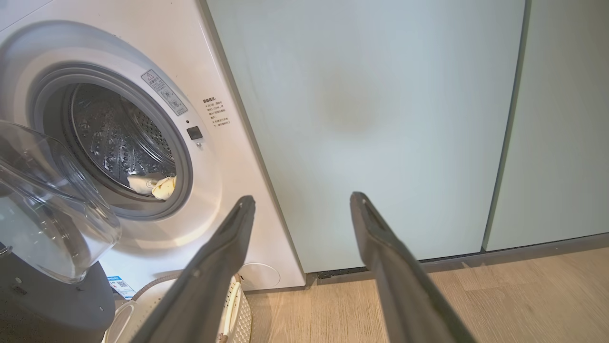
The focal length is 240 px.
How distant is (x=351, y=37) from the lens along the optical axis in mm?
316

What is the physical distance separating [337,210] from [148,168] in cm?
47.3

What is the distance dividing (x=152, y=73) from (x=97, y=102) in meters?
0.226

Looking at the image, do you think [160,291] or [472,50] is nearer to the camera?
[472,50]

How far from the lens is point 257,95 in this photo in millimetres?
362

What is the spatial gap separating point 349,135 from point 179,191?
370mm

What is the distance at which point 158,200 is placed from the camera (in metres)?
0.556

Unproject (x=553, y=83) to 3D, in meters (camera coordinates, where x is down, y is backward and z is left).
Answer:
(-0.137, -0.336, -0.390)

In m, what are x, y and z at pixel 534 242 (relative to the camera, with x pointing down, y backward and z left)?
(0.163, -0.506, -0.531)

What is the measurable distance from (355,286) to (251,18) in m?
0.631

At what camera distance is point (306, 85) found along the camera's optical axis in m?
0.352

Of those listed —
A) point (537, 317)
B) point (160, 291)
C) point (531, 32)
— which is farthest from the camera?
point (160, 291)

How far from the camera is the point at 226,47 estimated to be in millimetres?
327

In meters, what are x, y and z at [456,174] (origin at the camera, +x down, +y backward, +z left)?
(0.006, -0.424, -0.286)

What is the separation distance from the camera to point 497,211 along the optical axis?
1.524 feet

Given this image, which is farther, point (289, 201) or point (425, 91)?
point (289, 201)

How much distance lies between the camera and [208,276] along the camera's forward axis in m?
0.067

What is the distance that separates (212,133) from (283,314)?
48.5cm

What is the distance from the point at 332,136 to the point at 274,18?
0.190 metres

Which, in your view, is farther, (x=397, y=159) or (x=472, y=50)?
(x=397, y=159)

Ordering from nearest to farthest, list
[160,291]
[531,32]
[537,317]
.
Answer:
[531,32], [537,317], [160,291]

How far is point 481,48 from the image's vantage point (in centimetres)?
31.8

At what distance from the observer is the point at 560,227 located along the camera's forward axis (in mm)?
481
